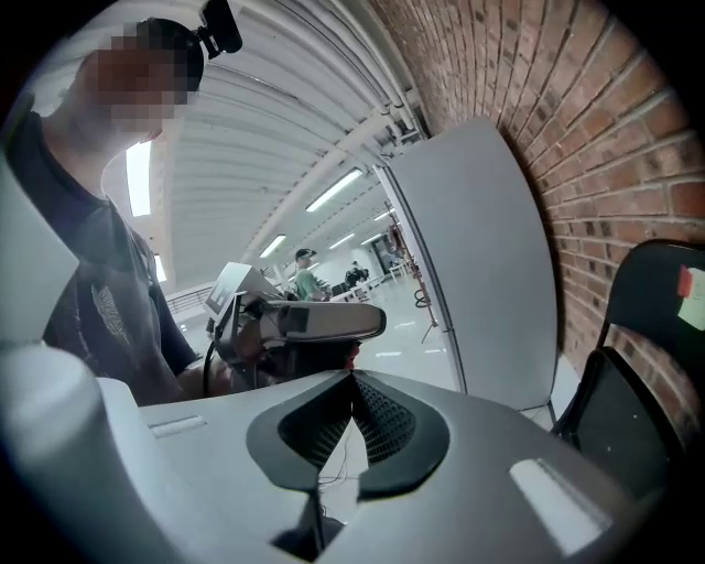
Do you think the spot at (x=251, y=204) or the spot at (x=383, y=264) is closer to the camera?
The spot at (x=251, y=204)
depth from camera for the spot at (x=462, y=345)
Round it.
Roughly 27 inches
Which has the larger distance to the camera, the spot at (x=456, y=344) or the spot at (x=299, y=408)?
The spot at (x=456, y=344)
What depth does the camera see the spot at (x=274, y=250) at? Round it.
Roughly 156 inches
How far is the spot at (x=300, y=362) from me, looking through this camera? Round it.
Roughly 6 inches
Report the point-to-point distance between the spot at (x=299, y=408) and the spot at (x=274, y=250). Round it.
Roughly 176 inches
